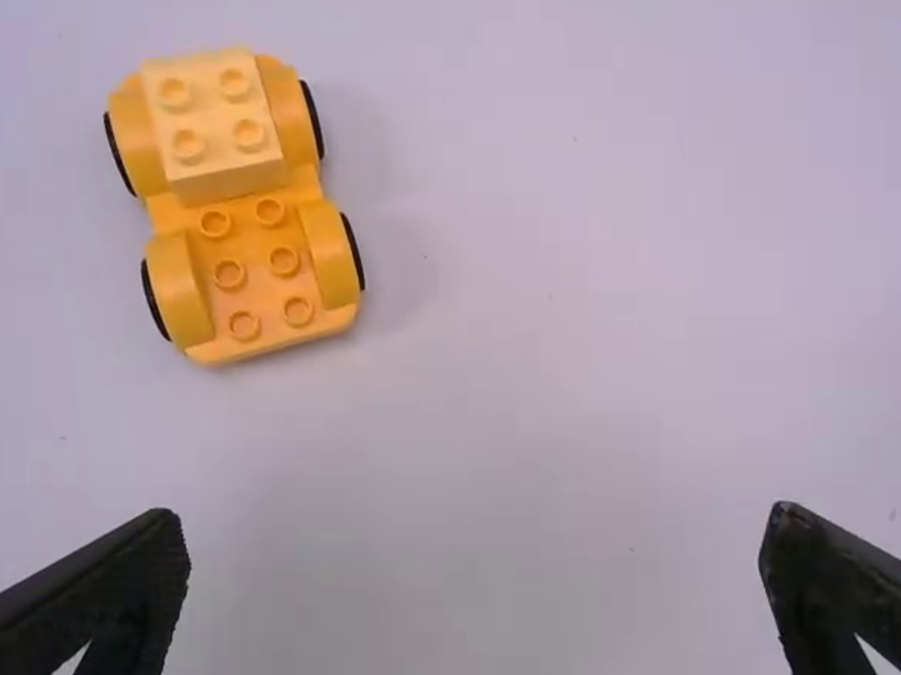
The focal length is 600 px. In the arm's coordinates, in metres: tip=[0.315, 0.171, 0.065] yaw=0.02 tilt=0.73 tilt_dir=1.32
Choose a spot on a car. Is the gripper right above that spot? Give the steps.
Car: pixel (255, 275)
Going straight down, the gripper lands at: (400, 505)
Offset right in the picture ≈ -0.047 m
Offset up in the picture ≈ 0.067 m
Picture right, in the arm's axes = (cos(yaw), sin(yaw)) = (cos(0.02), sin(0.02)) = (1.000, 0.020)
Picture up, in the arm's axes = (-sin(yaw), cos(yaw)) = (-0.020, 1.000)
Move = offset right × picture right + offset up × picture up = -0.047 × (1.000, 0.020) + 0.067 × (-0.020, 1.000) = (-0.048, 0.066) m
New position = tip + move = (0.315, 0.171) + (-0.048, 0.066) = (0.267, 0.237) m
Distance to move = √((-0.048)² + 0.066²) = 0.082 m
Lined up (within 0.02 m)? 0.082 ≥ 0.02, so no
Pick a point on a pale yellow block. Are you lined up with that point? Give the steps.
Pale yellow block: pixel (212, 119)
Going straight down, the gripper lands at: (400, 505)
Offset right in the picture ≈ -0.059 m
Offset up in the picture ≈ 0.106 m
Picture right, in the arm's axes = (cos(yaw), sin(yaw)) = (cos(0.02), sin(0.02)) = (1.000, 0.020)
Picture up, in the arm's axes = (-sin(yaw), cos(yaw)) = (-0.020, 1.000)
Move = offset right × picture right + offset up × picture up = -0.059 × (1.000, 0.020) + 0.106 × (-0.020, 1.000) = (-0.061, 0.105) m
New position = tip + move = (0.315, 0.171) + (-0.061, 0.105) = (0.254, 0.276) m
Distance to move = √((-0.061)² + 0.105²) = 0.121 m
Lined up (within 0.02 m)? 0.121 ≥ 0.02, so no
